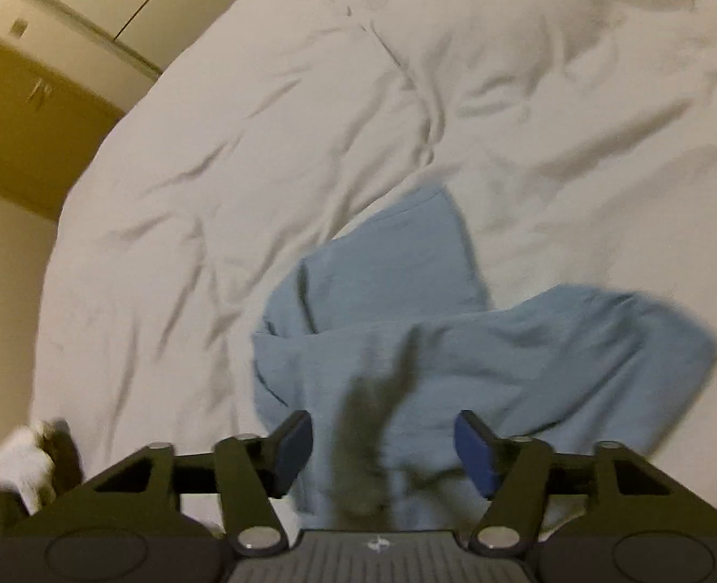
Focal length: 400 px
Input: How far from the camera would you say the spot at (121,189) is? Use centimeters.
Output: 68.1 cm.
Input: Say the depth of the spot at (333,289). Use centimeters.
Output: 28.5 cm.
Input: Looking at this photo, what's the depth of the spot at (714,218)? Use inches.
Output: 6.0 in.
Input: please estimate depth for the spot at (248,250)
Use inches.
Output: 14.6 in.
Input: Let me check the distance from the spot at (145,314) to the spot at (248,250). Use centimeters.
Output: 19.0 cm.
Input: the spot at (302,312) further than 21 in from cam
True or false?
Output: False.
